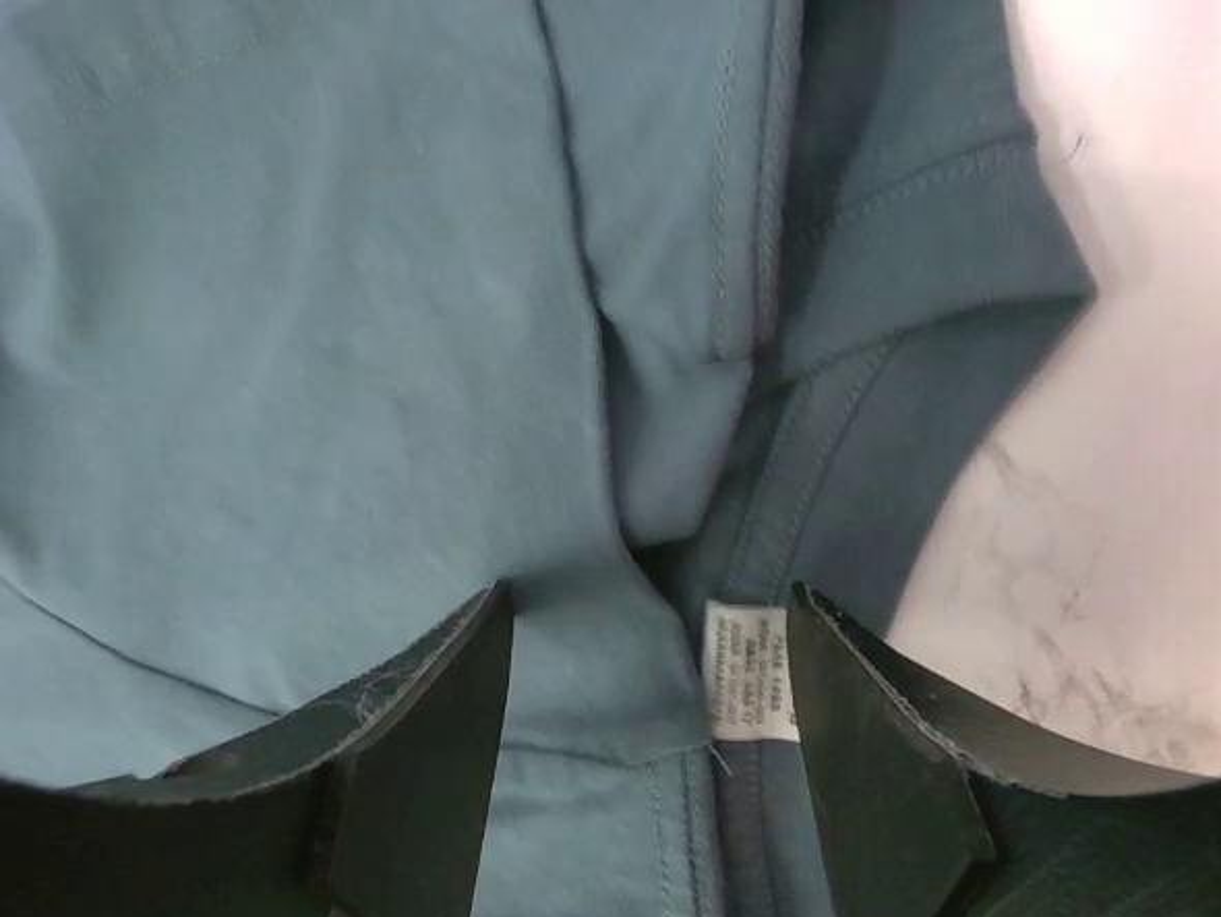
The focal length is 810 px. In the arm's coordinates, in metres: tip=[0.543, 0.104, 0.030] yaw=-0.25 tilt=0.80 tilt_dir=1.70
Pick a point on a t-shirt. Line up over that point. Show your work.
T-shirt: pixel (636, 309)
Spot straight below the gripper: (656, 605)
Error right in the picture ≈ -0.003 m
Error up in the picture ≈ 0.054 m
Picture right, in the arm's axes = (cos(yaw), sin(yaw)) = (cos(-0.25), sin(-0.25)) = (0.969, -0.247)
Picture up, in the arm's axes = (-sin(yaw), cos(yaw)) = (0.247, 0.969)
Move = error right × picture right + error up × picture up = -0.003 × (0.969, -0.247) + 0.054 × (0.247, 0.969) = (0.010, 0.053) m
Goal = tip + move = (0.543, 0.104) + (0.010, 0.053) = (0.553, 0.157) m
Distance to move = √(0.010² + 0.053²) = 0.054 m
Lined up before moving (within 0.02 m)? 0.054 ≥ 0.02, so no
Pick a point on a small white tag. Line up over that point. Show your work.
Small white tag: pixel (748, 677)
Spot straight below the gripper: (656, 605)
Error right in the picture ≈ 0.017 m
Error up in the picture ≈ -0.014 m
Picture right, in the arm's axes = (cos(yaw), sin(yaw)) = (cos(-0.25), sin(-0.25)) = (0.969, -0.247)
Picture up, in the arm's axes = (-sin(yaw), cos(yaw)) = (0.247, 0.969)
Move = error right × picture right + error up × picture up = 0.017 × (0.969, -0.247) + (-0.014) × (0.247, 0.969) = (0.013, -0.018) m
Goal = tip + move = (0.543, 0.104) + (0.013, -0.018) = (0.556, 0.086) m
Distance to move = √(0.013² + (-0.018)²) = 0.022 m
Lined up before moving (within 0.02 m)? 0.022 ≥ 0.02, so no
